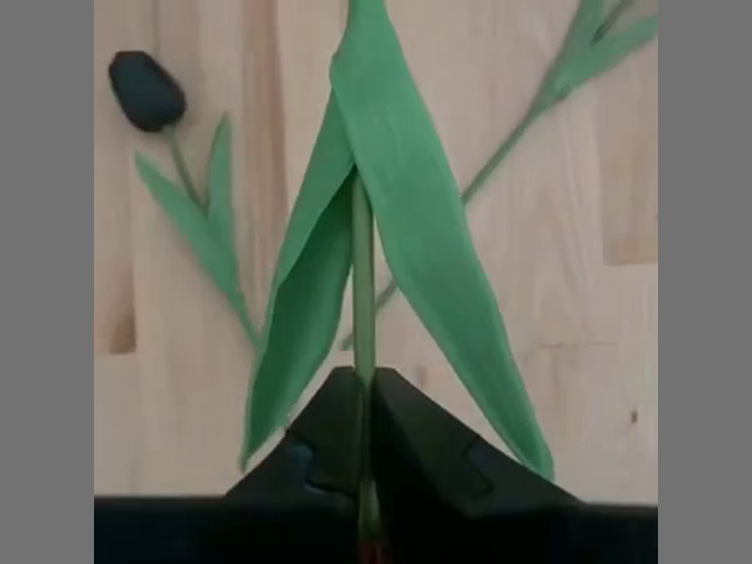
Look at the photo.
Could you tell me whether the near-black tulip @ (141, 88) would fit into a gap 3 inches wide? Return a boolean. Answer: True
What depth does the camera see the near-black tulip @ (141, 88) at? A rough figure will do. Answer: 11 inches
